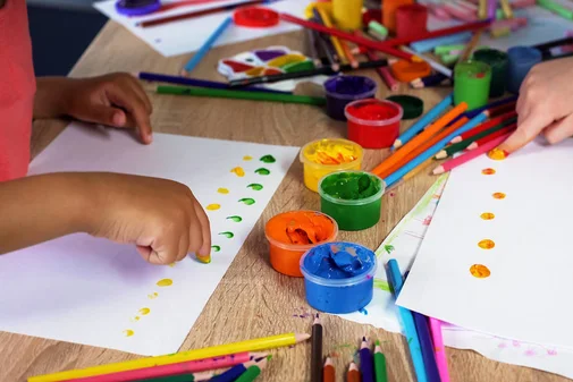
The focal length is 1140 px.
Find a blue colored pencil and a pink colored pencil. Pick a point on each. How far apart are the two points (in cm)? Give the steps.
Blue colored pencil: at (435, 149), depth ≈ 100.3 cm
Pink colored pencil: at (469, 155), depth ≈ 100.1 cm
Offset in the image plane ≈ 3.0 cm
Depth offset = 100.3 - 100.1 = 0.2 cm
Straight-line distance = sqrt(offset in the image plane^2 + depth offset^2) = sqrt(3.0^2 + 0.2^2) = 3.0 cm
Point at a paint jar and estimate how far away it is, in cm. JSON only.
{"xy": [338, 277], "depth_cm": 82.1}
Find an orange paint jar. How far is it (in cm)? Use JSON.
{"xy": [296, 237], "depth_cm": 86.8}
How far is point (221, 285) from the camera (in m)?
0.852
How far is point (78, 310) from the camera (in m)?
0.829
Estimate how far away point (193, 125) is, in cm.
107.7
